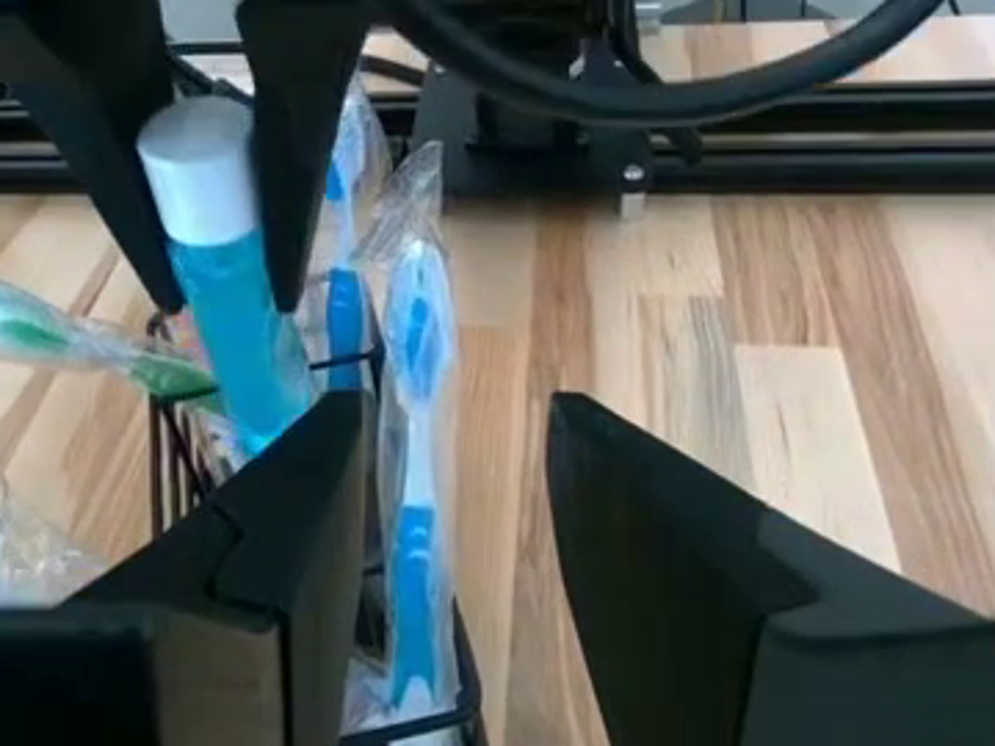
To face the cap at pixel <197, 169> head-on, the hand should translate four centimetres left and two centimetres up.
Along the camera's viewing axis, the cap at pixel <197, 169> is sixteen centimetres out.
